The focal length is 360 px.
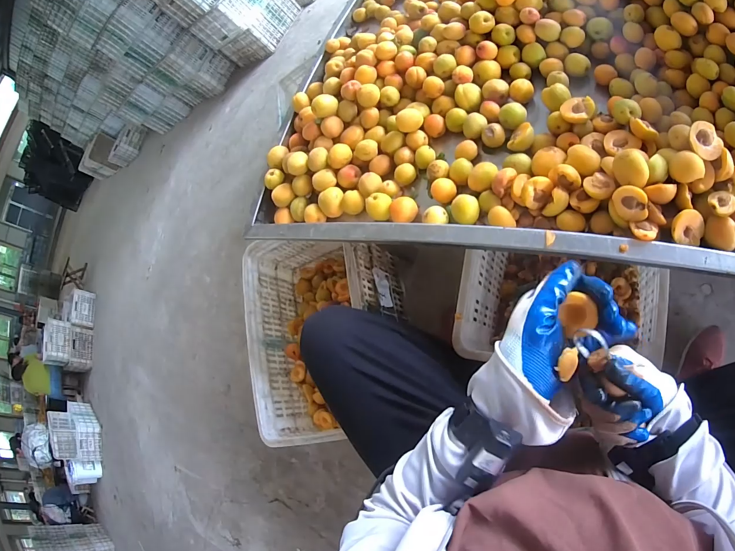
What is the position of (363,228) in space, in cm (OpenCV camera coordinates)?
(-0.7, -7.0, 54.3)

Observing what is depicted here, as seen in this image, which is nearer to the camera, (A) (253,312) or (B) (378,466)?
(B) (378,466)

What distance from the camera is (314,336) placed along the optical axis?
47.8 cm

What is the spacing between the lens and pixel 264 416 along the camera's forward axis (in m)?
0.81

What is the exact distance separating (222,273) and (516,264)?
117.9cm

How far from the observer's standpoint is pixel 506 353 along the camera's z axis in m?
0.29

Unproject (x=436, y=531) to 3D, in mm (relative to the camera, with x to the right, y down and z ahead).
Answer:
(44, 208, 236)

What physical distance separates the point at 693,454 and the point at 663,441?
0.04 metres

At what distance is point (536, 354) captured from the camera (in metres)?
0.28

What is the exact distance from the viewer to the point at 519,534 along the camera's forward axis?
203 millimetres

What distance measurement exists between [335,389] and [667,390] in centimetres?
40.4

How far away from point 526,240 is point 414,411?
253 millimetres

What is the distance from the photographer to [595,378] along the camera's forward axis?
26.3 centimetres

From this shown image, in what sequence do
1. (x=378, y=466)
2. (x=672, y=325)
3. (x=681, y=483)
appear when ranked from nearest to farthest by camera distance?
1. (x=681, y=483)
2. (x=378, y=466)
3. (x=672, y=325)

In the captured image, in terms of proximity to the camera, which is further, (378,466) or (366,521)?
(378,466)

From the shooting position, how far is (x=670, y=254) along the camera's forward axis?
29.1cm

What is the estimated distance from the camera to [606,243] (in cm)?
34.0

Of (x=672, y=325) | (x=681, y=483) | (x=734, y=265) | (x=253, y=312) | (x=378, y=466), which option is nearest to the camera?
(x=681, y=483)

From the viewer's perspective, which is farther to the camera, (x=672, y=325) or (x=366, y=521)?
(x=672, y=325)

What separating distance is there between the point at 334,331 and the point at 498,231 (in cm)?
24.4

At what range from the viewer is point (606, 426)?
0.870 feet

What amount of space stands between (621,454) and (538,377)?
0.576ft

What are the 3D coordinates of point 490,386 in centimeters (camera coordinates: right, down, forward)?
(10.7, 9.9, 29.5)
